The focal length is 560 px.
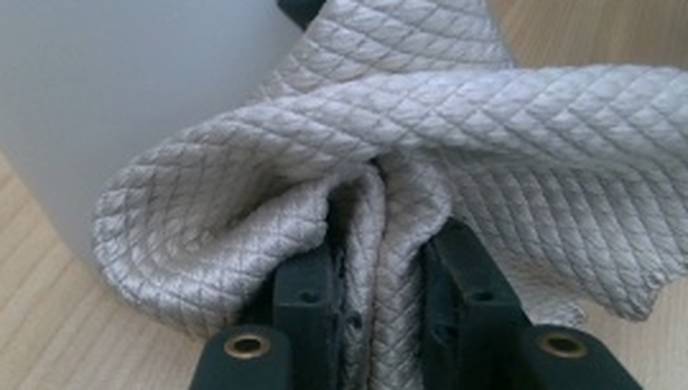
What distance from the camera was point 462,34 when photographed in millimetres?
88

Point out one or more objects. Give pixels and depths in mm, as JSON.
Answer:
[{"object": "quilted cloth", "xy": [487, 161], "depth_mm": 96}]

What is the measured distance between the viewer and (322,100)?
3.31 inches

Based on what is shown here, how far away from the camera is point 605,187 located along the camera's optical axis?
93 millimetres

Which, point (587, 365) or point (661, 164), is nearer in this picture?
point (587, 365)

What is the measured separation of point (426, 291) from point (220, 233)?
0.125 ft

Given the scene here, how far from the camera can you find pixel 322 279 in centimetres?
8.2

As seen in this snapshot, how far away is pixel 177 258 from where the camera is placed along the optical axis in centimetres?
9.7

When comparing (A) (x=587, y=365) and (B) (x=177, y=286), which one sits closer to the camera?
(A) (x=587, y=365)

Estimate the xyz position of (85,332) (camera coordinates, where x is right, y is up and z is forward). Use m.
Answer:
(-0.073, -0.039, 0.151)

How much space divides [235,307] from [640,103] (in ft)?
0.230

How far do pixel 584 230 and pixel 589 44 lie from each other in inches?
6.38

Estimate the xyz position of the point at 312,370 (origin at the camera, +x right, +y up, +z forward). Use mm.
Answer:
(-4, -24, 75)

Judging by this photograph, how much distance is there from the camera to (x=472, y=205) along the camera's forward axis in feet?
0.337

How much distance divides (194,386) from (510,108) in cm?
5.9

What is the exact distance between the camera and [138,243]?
0.096 metres

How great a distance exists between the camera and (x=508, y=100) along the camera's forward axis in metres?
0.084
